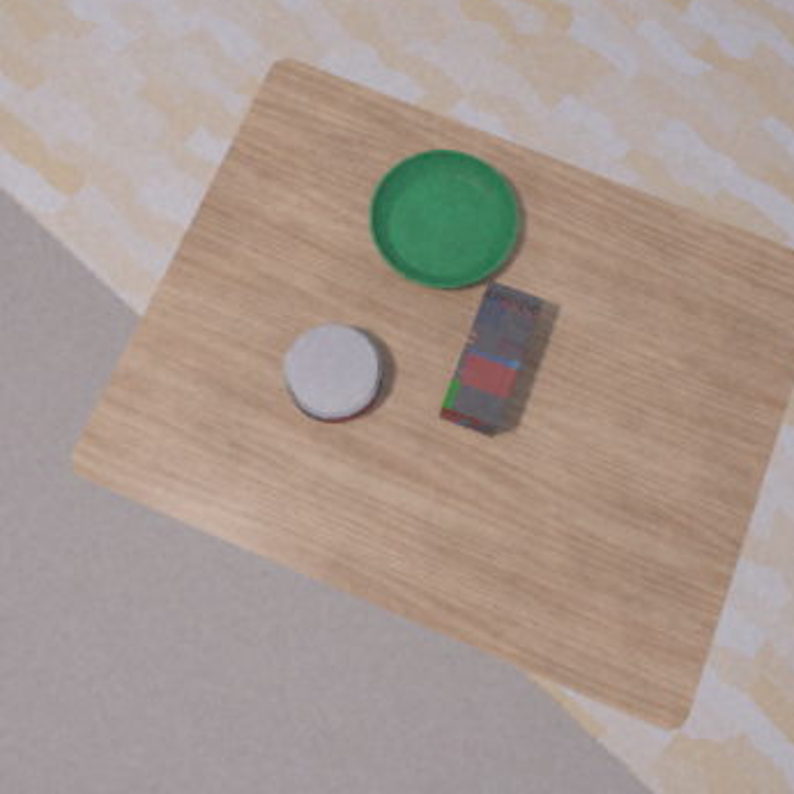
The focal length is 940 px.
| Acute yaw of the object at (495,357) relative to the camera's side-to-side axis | 69 degrees |
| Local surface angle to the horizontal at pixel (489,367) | 0 degrees |
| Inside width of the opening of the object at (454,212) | 13cm |
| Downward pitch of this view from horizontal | 78 degrees |
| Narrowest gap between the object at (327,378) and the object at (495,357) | 6cm |
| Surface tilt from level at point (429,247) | 0 degrees |
